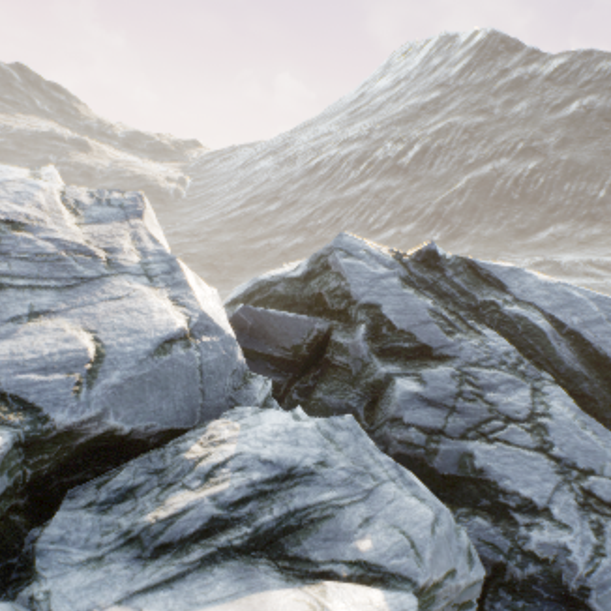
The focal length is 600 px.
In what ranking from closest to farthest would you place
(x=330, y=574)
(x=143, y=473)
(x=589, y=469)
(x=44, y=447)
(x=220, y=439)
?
(x=330, y=574) < (x=44, y=447) < (x=143, y=473) < (x=220, y=439) < (x=589, y=469)

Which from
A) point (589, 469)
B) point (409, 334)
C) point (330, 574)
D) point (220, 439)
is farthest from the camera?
point (409, 334)

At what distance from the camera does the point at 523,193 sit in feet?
266

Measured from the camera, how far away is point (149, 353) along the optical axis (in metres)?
11.1

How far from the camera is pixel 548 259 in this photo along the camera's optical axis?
186 ft

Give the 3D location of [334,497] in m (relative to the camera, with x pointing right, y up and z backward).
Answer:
(0.48, -3.28, -9.94)

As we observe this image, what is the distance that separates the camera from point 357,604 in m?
7.86

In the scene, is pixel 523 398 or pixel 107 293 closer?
pixel 107 293

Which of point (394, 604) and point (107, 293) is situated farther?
point (107, 293)

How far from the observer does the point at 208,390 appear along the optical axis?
1209 centimetres

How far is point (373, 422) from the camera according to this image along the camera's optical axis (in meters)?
14.3

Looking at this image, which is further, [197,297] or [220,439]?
[197,297]

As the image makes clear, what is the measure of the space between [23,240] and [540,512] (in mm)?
12341

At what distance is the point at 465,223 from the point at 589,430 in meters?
68.8

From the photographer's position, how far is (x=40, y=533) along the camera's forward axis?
925 centimetres

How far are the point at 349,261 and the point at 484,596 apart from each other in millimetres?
9605

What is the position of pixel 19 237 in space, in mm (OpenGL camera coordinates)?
(-6461, 1494, -13398)

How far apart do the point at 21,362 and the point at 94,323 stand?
6.10ft

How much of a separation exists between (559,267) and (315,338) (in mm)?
44671

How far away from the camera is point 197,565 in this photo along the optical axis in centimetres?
842

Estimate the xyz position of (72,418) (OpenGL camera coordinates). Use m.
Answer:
(-3.75, -1.84, -9.34)

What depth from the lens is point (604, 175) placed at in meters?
79.8

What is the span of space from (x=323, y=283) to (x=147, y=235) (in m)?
5.39
